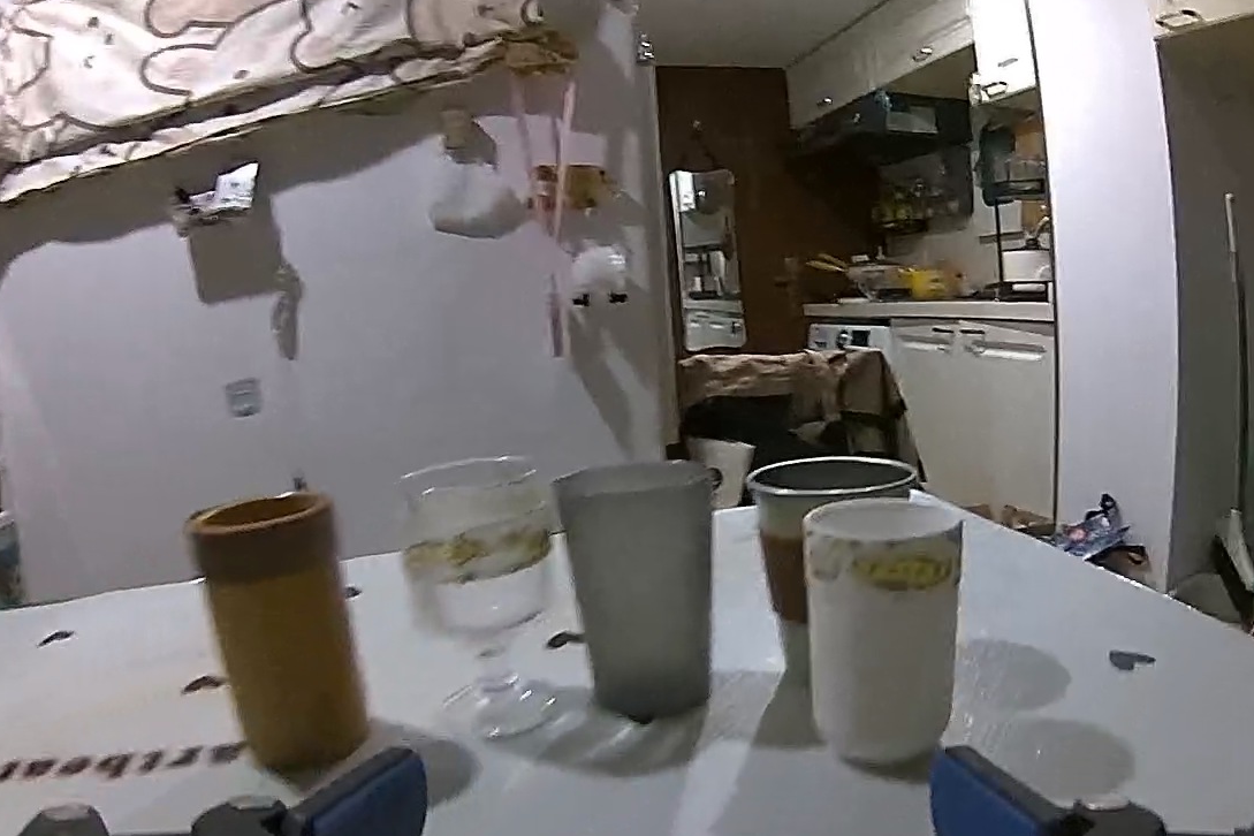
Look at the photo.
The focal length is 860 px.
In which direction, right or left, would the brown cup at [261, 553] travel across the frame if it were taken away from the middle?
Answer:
left
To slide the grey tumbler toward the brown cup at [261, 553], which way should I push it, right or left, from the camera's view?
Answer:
left
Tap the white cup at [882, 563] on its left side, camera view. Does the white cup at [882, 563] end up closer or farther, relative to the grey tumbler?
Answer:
farther
